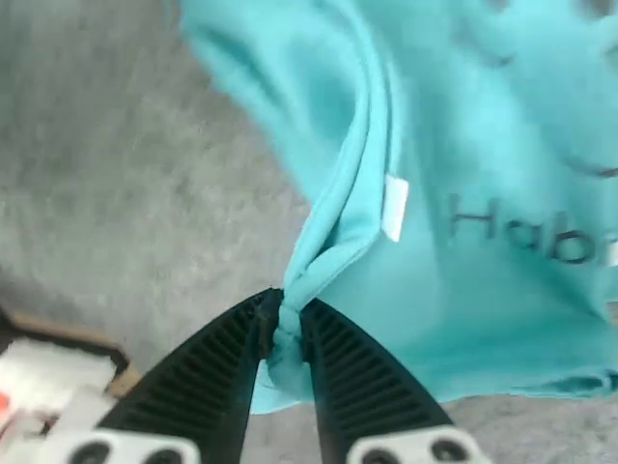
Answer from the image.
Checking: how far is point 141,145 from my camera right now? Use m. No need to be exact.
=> The camera is 0.18 metres from point 141,145.
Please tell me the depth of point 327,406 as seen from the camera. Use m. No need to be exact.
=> 0.09 metres, roughly.
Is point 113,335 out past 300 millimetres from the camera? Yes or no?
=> No.
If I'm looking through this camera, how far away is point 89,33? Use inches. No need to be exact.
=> Roughly 6 inches from the viewpoint.
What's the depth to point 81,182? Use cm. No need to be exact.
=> It's 19 centimetres away.
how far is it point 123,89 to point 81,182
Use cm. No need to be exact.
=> My estimate is 5 centimetres.
